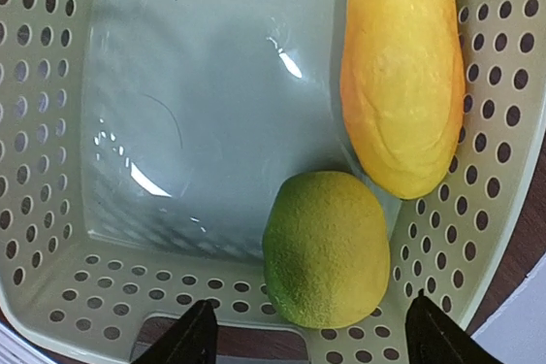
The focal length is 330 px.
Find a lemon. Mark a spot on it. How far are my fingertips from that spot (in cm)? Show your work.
Where the fingertips would meet: pixel (311, 317), depth ~ 9.2 cm
Lemon: pixel (326, 250), depth ~ 12.3 cm
Ahead = object depth - fingertip depth = 12.3 - 9.2 = 3.1 cm
Right of the fingertips ~ 0.6 cm
Down from the fingertips ~ -1.2 cm
Straight-line distance = sqrt(ahead**2 + right**2 + down**2) = sqrt(3.1**2 + 0.6**2 + (-1.2)**2) = 3.4 cm
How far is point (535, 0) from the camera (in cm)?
9.7
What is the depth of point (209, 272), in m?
0.17
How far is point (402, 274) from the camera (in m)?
0.17
